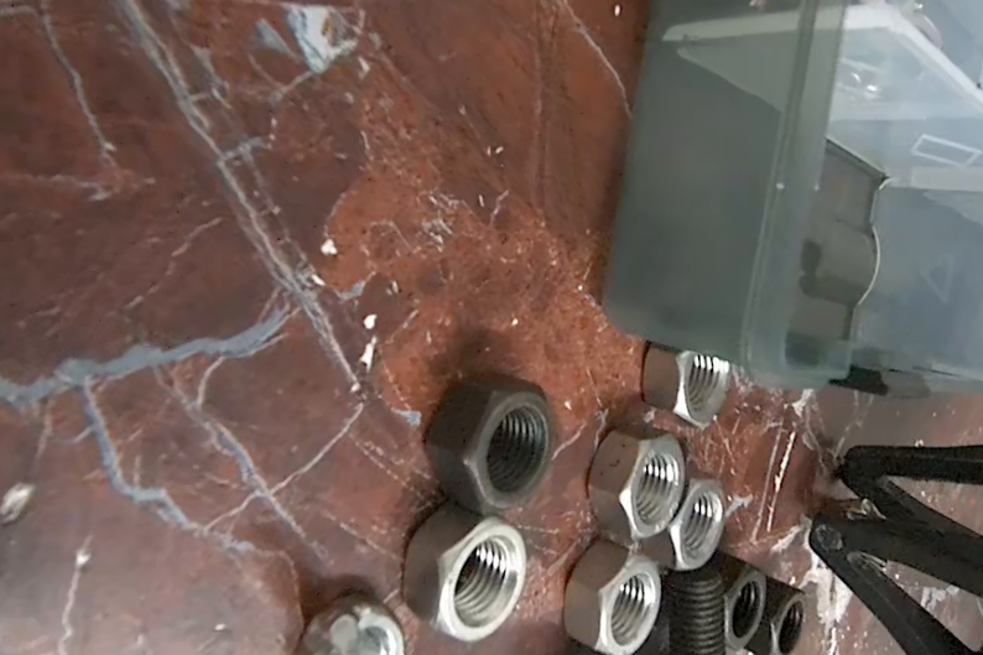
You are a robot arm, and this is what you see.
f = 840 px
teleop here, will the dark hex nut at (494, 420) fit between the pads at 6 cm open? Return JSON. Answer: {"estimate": true}
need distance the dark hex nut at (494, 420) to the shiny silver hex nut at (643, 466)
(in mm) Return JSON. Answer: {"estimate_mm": 56}
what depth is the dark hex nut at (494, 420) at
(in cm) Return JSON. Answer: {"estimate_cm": 16.1}
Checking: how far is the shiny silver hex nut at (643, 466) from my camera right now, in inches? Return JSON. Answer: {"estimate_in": 8.0}
